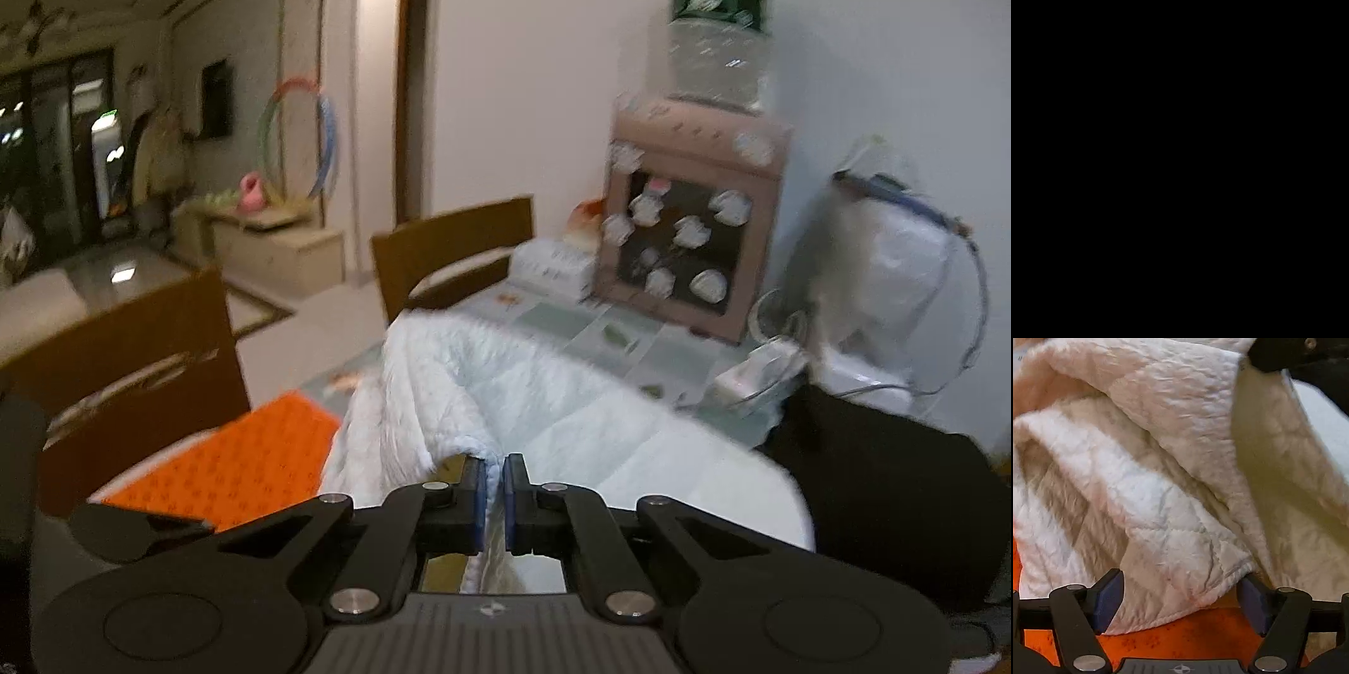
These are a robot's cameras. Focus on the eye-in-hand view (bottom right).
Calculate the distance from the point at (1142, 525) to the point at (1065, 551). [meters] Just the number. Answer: 0.063
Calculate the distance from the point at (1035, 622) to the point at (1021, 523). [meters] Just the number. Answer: 0.101
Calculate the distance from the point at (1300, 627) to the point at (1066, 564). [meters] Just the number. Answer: 0.135
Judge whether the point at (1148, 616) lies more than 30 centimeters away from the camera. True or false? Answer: false
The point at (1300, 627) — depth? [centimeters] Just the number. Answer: 7.6
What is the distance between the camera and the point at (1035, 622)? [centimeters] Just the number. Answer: 8.6
